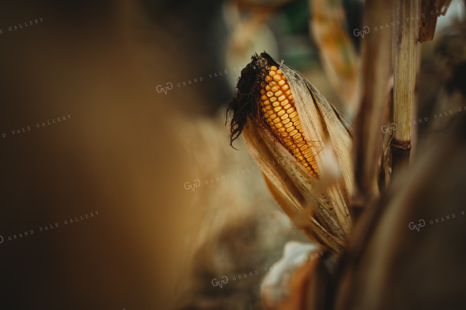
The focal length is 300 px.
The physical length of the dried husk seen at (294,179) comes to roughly 20 cm.
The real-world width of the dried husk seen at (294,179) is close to 9 cm.
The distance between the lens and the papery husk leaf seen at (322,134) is 28 cm.
